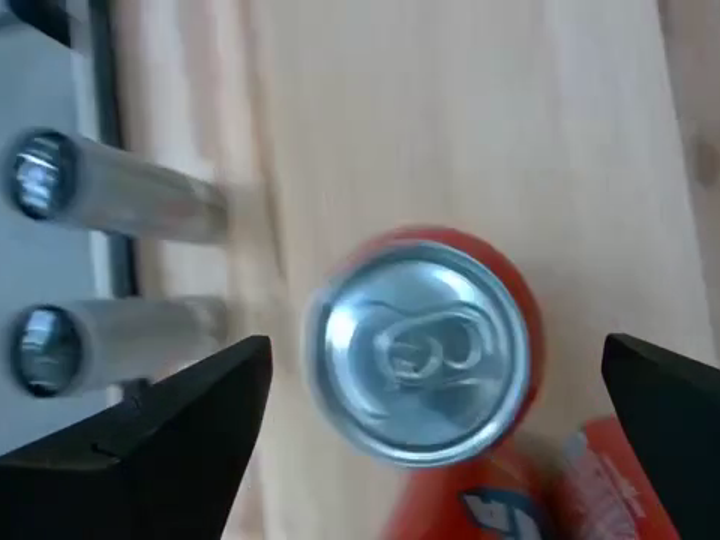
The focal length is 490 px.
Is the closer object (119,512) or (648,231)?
(119,512)

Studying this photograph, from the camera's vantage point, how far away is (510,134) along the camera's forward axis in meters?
0.229

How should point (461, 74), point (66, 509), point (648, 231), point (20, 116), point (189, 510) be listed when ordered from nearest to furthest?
point (66, 509) → point (189, 510) → point (648, 231) → point (461, 74) → point (20, 116)

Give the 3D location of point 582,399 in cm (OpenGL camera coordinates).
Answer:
(10.3, -6.0, -21.6)

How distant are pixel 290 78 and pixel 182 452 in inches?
9.01

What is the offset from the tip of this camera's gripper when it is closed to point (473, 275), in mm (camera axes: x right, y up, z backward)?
(10, 19, -15)

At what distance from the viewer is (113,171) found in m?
0.307

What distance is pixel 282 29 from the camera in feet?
0.867

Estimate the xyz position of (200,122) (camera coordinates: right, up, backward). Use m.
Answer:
(-0.141, 0.132, -0.445)

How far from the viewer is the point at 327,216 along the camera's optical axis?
9.98 inches

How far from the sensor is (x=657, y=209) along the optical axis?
0.688 ft

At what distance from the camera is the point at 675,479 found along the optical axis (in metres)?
0.080

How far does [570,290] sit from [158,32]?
43.6 cm

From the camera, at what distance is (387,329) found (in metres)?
0.120

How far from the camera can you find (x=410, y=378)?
11.7 cm

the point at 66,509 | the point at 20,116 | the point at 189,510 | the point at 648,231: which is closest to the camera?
the point at 66,509

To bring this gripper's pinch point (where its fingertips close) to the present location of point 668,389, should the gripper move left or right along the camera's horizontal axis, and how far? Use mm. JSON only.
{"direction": "right", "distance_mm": 35}

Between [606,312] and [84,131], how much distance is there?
0.471m

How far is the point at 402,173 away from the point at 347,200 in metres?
0.032

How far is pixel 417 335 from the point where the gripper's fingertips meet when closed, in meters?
0.012

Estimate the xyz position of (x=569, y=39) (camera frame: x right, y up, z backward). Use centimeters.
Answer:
(9.9, 10.9, -22.3)

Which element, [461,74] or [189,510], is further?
[461,74]

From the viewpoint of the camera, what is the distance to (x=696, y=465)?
7.5 centimetres

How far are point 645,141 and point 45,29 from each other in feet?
1.820

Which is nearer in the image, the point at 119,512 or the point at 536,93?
the point at 119,512

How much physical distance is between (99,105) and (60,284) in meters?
1.283

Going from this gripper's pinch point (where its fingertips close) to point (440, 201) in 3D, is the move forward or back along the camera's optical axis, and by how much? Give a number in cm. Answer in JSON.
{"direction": "forward", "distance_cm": 12.9}
